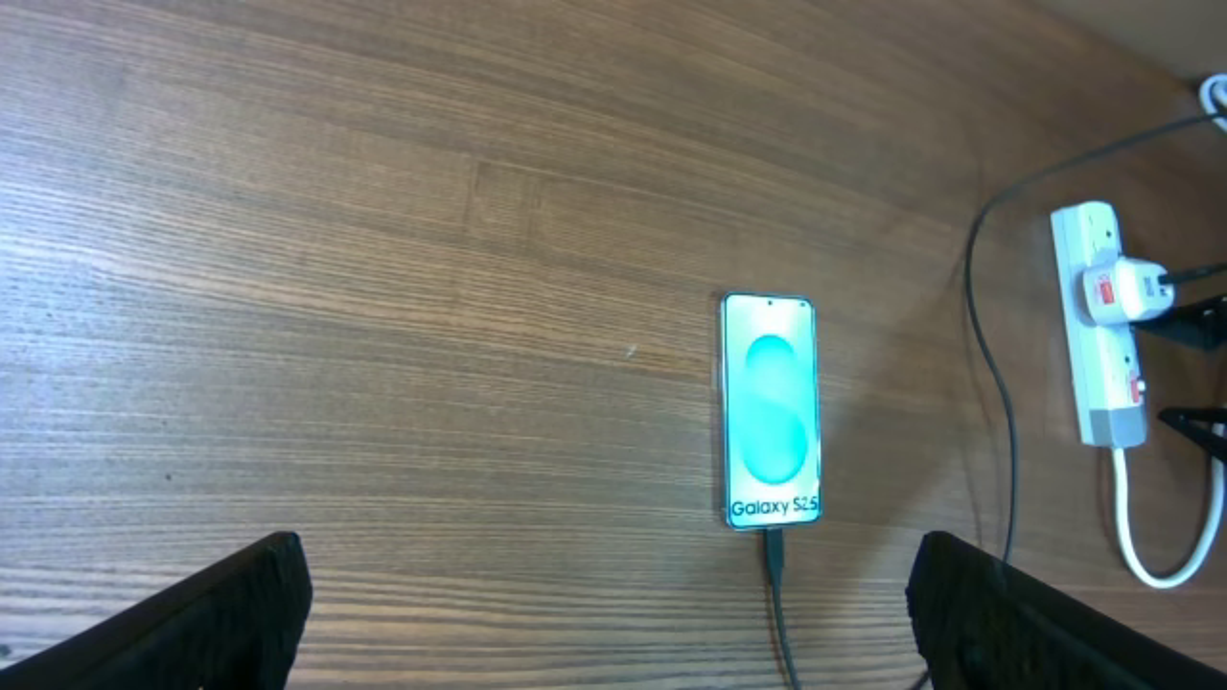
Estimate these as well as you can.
What's the depth of the phone near (x=769, y=322) in this frame? Answer in meters. -> 0.398 m
What is the maximum extent of the phone near (x=769, y=322)? Answer in meters. -> 0.144 m
Report the point-to-point distance between the white plug near (x=1126, y=296) and the phone near (x=769, y=322). Answer in meters. -> 0.309 m
I'd like the distance from the camera to the white plug near (x=1126, y=296). Answer in meters. -> 0.477 m
